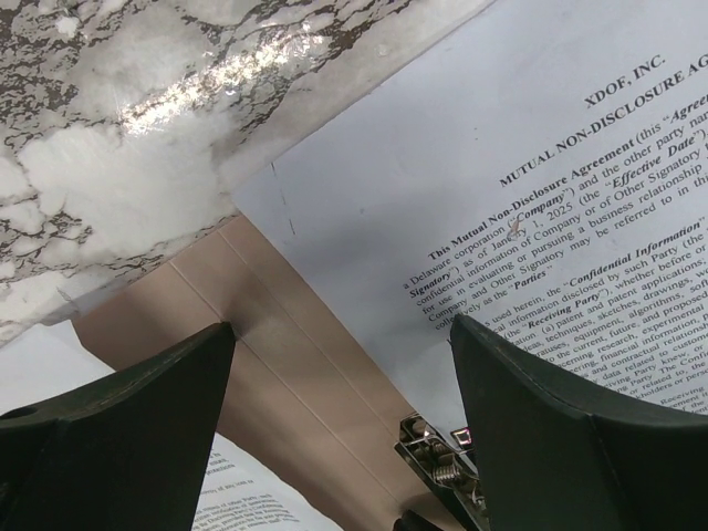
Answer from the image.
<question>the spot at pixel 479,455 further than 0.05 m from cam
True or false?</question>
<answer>True.</answer>
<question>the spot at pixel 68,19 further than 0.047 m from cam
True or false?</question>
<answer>True.</answer>
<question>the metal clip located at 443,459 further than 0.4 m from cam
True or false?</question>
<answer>False.</answer>
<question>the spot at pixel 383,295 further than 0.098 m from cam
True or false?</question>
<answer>True.</answer>
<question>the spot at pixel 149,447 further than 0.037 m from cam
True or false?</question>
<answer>True.</answer>
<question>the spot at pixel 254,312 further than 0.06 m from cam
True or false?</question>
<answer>True.</answer>
